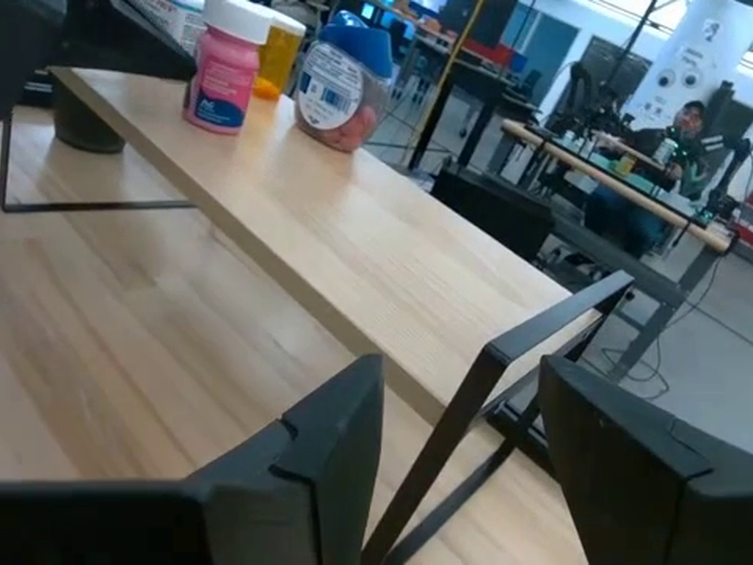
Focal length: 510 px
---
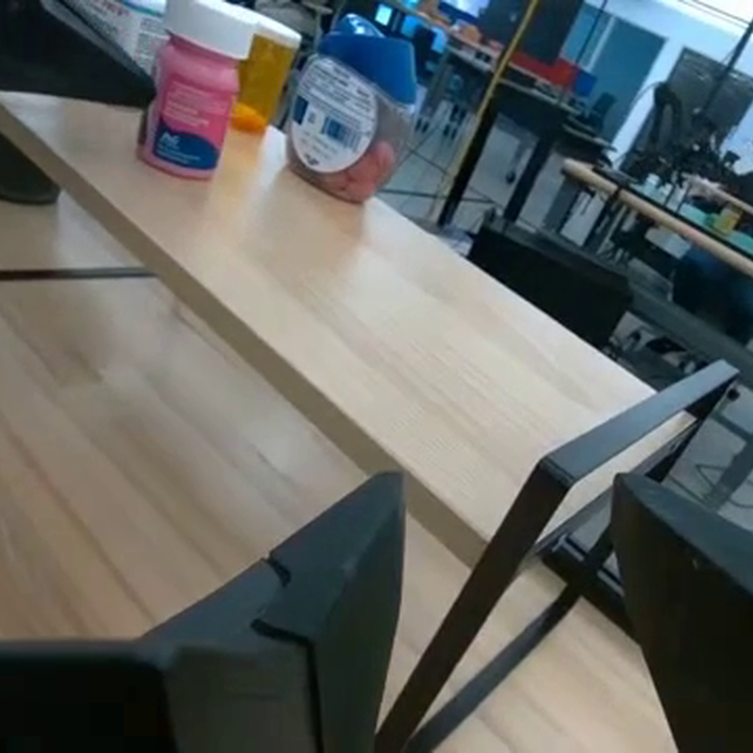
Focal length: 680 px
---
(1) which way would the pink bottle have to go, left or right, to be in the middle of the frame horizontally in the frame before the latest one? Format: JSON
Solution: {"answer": "right"}
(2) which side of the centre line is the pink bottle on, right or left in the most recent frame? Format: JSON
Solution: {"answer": "left"}
